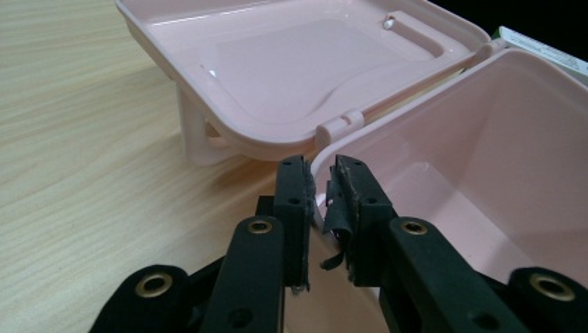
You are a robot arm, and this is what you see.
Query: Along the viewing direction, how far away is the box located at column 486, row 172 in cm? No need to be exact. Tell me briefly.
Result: Depth: 26 cm.
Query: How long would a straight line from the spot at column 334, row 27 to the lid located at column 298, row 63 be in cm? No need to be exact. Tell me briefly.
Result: Roughly 7 cm.
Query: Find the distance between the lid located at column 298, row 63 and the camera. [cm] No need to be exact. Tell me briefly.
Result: Maybe 20 cm.
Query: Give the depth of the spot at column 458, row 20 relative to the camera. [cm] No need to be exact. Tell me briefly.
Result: Roughly 23 cm from the viewpoint.
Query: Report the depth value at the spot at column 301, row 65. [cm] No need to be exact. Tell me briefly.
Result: About 20 cm.
